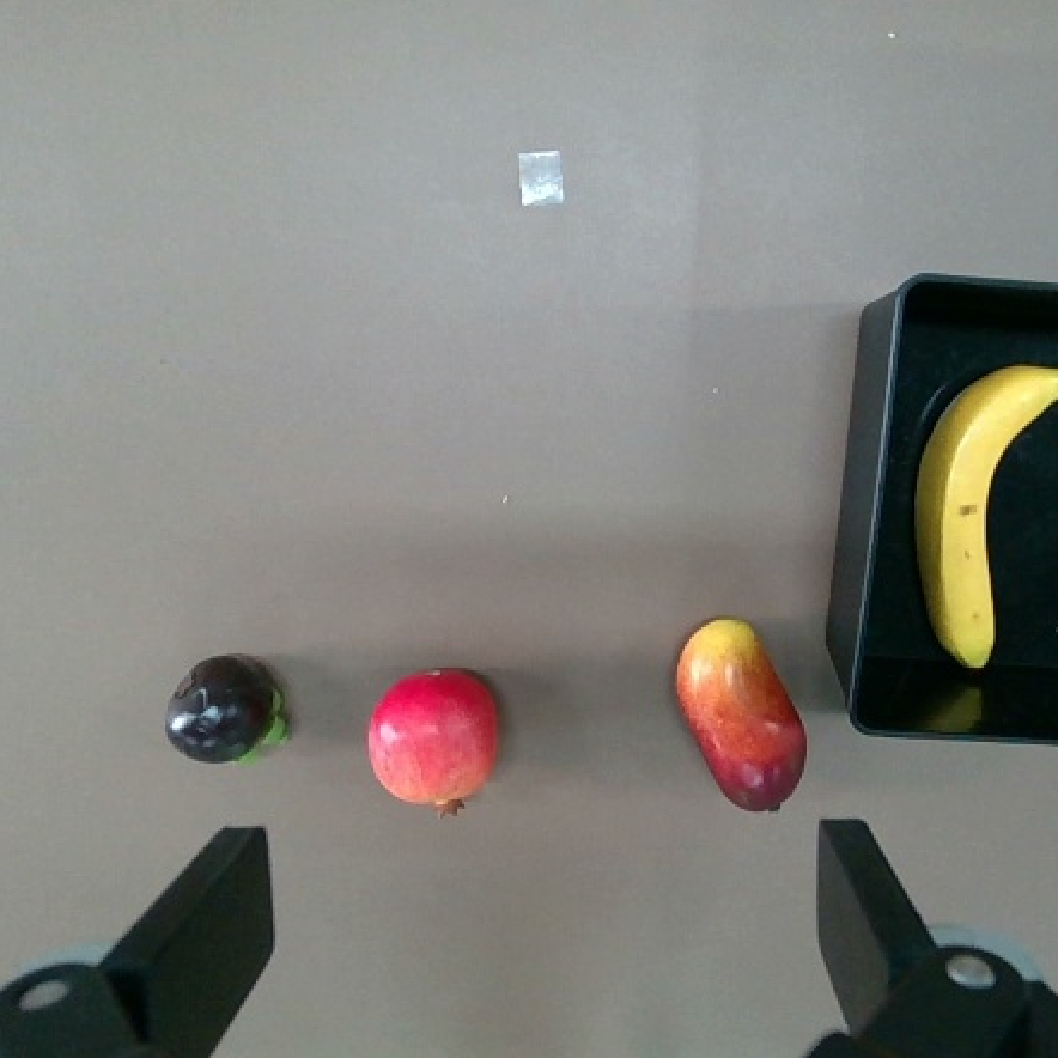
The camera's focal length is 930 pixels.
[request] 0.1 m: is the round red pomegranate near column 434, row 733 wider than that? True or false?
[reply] false
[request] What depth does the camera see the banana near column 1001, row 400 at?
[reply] 0.528 m
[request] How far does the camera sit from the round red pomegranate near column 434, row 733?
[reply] 0.529 m
